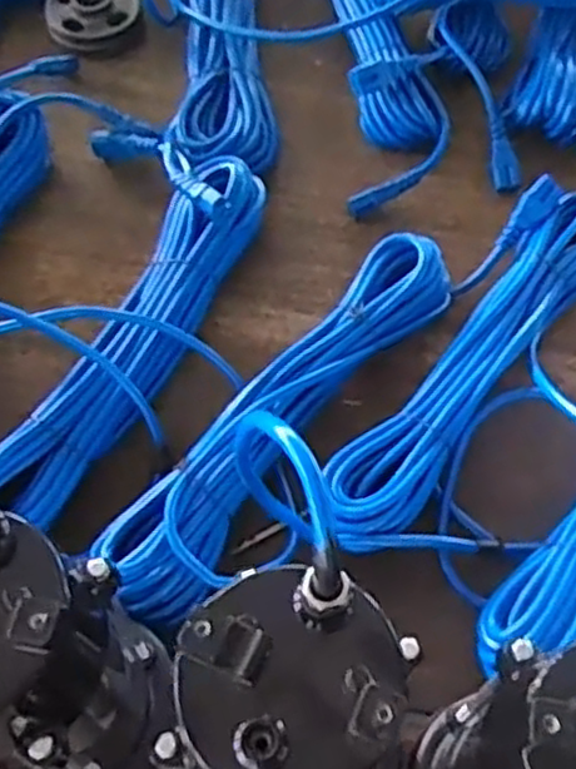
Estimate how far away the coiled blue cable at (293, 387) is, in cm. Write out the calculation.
Endpoints: (444, 261), (122, 602)
Physical size ≈ 32.8 cm
Size in the image = √((444 - 122)² + (602 - 261)²) = 469 px
Focal length ≈ 840 px
Depth = focal length · physical size / size in the image = 840 · 32.8 / 469 = 58.7 cm
